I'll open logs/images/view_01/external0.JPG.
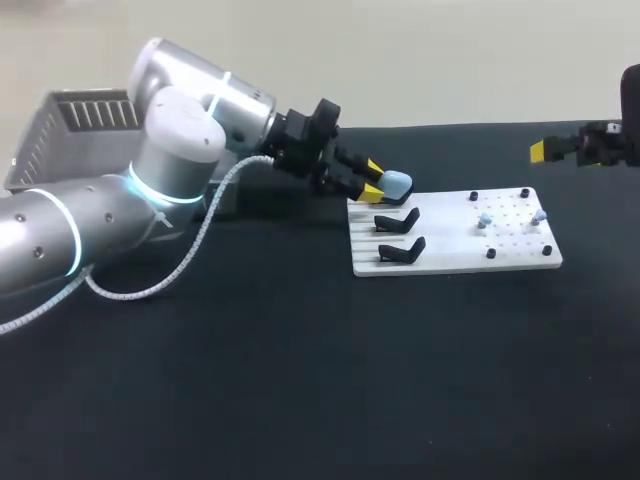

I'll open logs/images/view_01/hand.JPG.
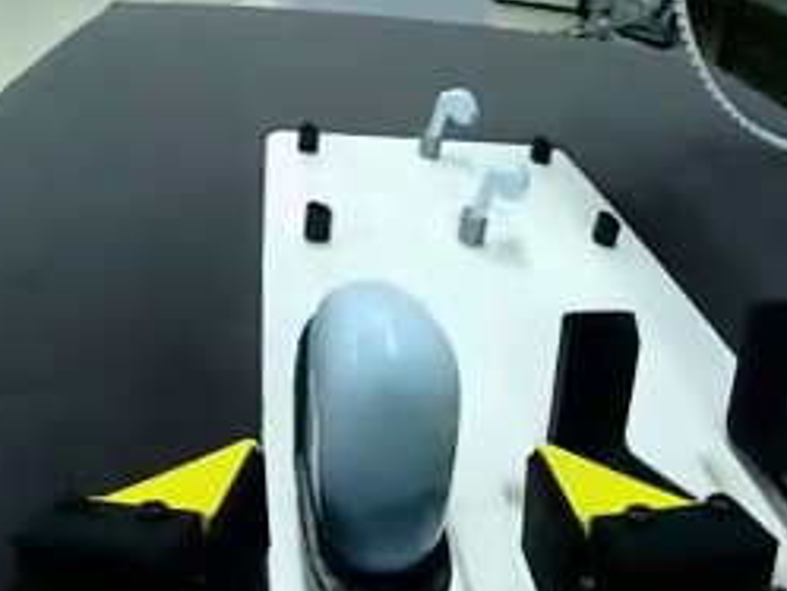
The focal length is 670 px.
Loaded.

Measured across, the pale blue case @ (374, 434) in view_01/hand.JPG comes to 2.4cm.
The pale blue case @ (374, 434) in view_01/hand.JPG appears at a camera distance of 9.7cm.
